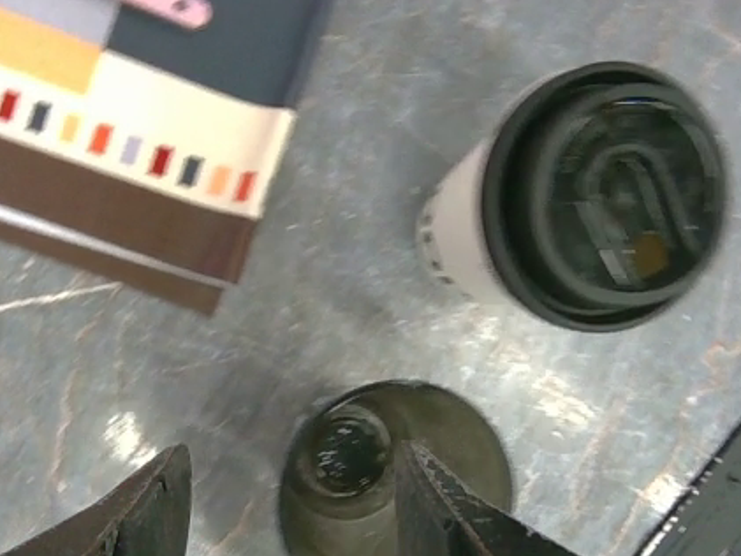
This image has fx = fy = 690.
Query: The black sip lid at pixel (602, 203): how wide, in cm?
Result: It's about 8.0 centimeters across.
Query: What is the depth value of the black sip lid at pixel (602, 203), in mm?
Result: It's 220 millimeters away.
